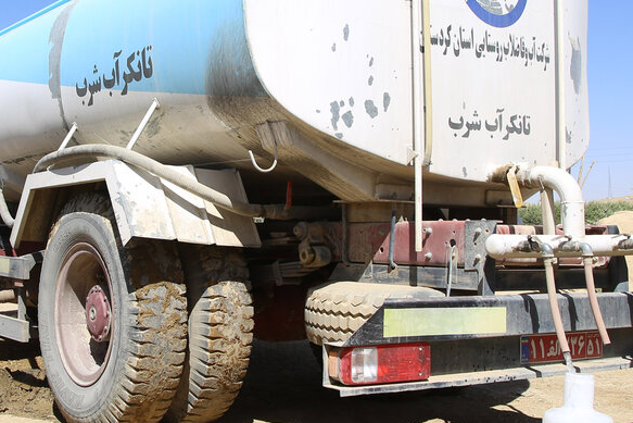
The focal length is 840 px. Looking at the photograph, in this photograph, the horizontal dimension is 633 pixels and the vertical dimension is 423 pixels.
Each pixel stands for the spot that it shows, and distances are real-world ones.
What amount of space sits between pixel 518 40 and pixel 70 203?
2.76 metres

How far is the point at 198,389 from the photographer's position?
4.40 meters

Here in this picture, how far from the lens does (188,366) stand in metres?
4.45

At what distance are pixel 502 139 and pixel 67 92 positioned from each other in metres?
2.71

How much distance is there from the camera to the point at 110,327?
466 centimetres

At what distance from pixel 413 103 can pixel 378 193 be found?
459 millimetres

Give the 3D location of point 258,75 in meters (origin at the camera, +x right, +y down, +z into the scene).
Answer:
(-0.26, -0.61, 3.70)

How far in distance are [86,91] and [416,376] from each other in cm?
274

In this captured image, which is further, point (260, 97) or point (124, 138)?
point (124, 138)

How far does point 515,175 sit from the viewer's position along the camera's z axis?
4337mm

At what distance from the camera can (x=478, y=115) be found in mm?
4301

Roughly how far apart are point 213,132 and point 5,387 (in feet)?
9.28

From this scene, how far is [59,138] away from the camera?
5.53m

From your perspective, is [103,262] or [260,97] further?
[103,262]

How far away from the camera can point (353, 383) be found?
11.3 feet

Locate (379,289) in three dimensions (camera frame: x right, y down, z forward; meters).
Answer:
(0.27, 0.34, 3.79)

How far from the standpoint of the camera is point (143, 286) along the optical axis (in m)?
4.33

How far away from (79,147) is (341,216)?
5.11ft

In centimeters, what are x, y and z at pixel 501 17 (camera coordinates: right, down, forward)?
(94, -100, 440)

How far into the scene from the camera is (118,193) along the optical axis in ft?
14.1
